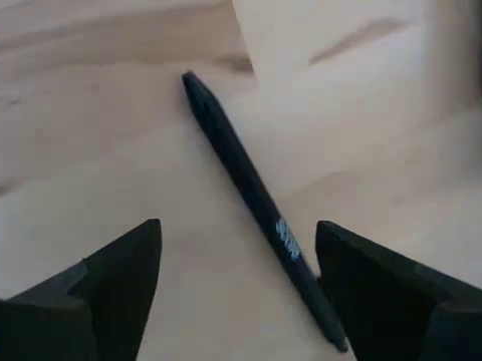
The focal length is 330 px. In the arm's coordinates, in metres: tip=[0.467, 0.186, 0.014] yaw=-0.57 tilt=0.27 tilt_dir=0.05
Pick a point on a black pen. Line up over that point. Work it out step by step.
Black pen: pixel (262, 211)
Going straight down, the gripper lands at: (228, 219)
Offset right in the image ≈ 0.014 m
Offset up in the image ≈ 0.003 m
Image right, in the arm's axes = (cos(yaw), sin(yaw)) = (cos(-0.57), sin(-0.57)) = (0.842, -0.540)
Image up, in the arm's axes = (-sin(yaw), cos(yaw)) = (0.540, 0.842)
Move = offset right × image right + offset up × image up = 0.014 × (0.842, -0.540) + 0.003 × (0.540, 0.842) = (0.013, -0.005) m
Target = tip + move = (0.467, 0.186) + (0.013, -0.005) = (0.480, 0.181) m
Distance to move = √(0.013² + (-0.005)²) = 0.014 m
Lined up to begin with (within 0.02 m)? 0.014 < 0.02, so yes
